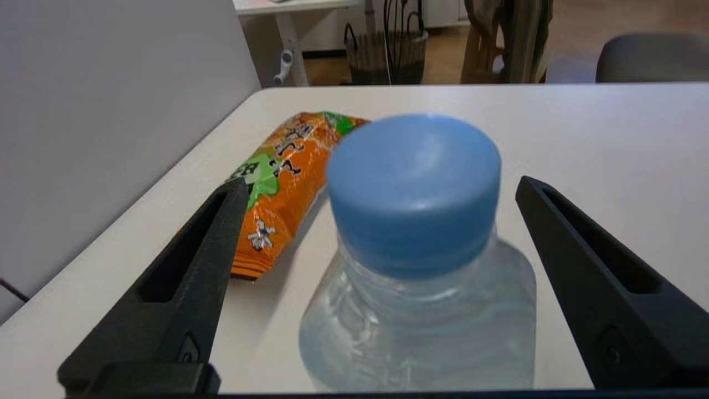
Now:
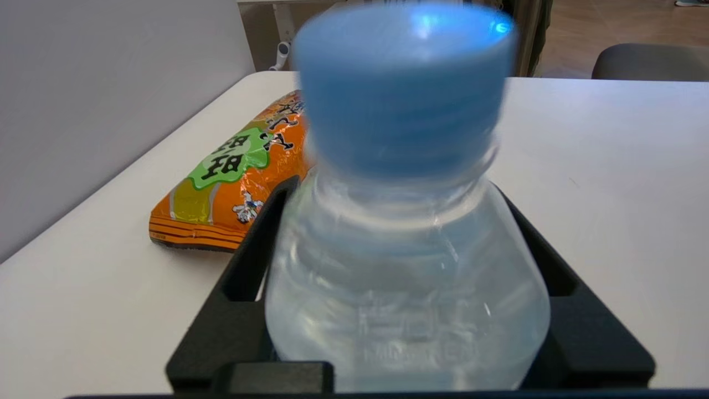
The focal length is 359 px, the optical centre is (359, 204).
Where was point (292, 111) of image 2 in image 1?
[299, 135]
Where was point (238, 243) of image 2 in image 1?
[254, 270]
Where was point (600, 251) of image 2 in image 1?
hidden
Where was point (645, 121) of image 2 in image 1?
[647, 127]
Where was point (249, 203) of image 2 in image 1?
[262, 230]
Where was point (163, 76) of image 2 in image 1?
[174, 102]
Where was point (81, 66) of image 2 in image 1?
[97, 102]
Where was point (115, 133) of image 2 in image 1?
[131, 162]
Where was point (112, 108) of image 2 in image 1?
[127, 138]
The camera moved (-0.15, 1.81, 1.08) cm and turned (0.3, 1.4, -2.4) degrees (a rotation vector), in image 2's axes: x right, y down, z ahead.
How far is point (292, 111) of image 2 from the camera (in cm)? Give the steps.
In image 1: (299, 135)
Lens distortion: small
Without the rotation = (299, 135) rotated by (-0.3, -1.4, 2.4) degrees = (293, 134)
Parallax in y = 134 − 111 = 23 px
Pixels from centre = 134 − 204 = -70 px
Depth = (focal length × move down − pixels from centre × move ahead) ÷ parallax = (359 × 1.81 − (-70) × 1.08) ÷ 23 = (649.79 − (-75.6)) ÷ 23 = 725.39 ÷ 23 = 31.5 cm
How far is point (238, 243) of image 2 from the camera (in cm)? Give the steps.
In image 1: (254, 270)
Lens distortion: small
Without the rotation = (254, 270) rotated by (-0.3, -1.4, 2.4) degrees = (242, 268)
Parallax in y = 268 − 243 = 25 px
Pixels from centre = 268 − 204 = 64 px
Depth = (focal length × move down − pixels from centre × move ahead) ÷ parallax = (359 × 1.81 − 64 × 1.08) ÷ 25 = (649.79 − 69.12) ÷ 25 = 580.67 ÷ 25 = 23.2 cm
